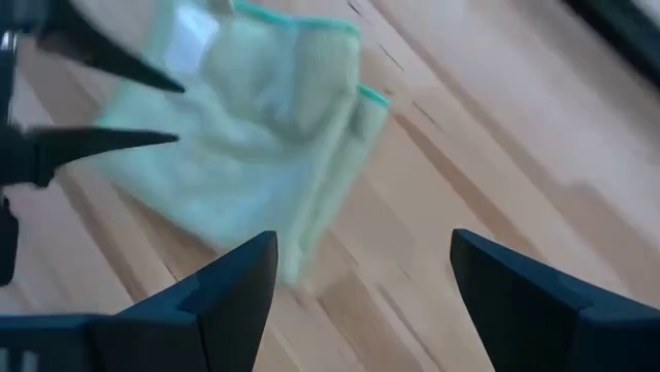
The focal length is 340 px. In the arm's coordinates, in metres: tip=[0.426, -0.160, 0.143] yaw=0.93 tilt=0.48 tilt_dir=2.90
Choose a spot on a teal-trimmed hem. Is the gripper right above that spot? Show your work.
Teal-trimmed hem: pixel (299, 21)
Spot straight below the gripper: (385, 228)
Offset right in the image ≈ -0.066 m
Offset up in the image ≈ 0.162 m
Image right, in the arm's axes = (cos(yaw), sin(yaw)) = (cos(0.93), sin(0.93)) = (0.598, 0.802)
Image up, in the arm's axes = (-sin(yaw), cos(yaw)) = (-0.802, 0.598)
Move = offset right * image right + offset up * image up = -0.066 * (0.598, 0.802) + 0.162 * (-0.802, 0.598) = (-0.169, 0.044) m
Target = tip + move = (0.426, -0.160) + (-0.169, 0.044) = (0.257, -0.116) m
Distance to move = sqrt((-0.169)^2 + 0.044^2) = 0.175 m
Lined up (within 0.02 m)? 0.175 >= 0.02, so no
